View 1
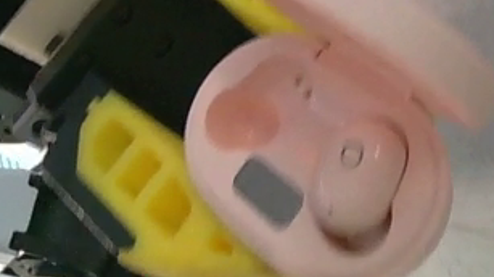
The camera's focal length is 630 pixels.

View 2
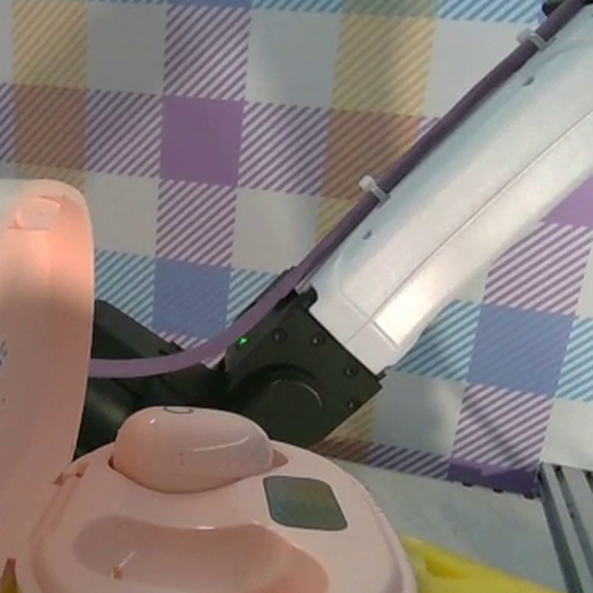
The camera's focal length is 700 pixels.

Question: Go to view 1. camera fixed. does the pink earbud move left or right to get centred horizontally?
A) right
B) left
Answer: B)

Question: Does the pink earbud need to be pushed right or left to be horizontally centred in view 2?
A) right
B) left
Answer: A)

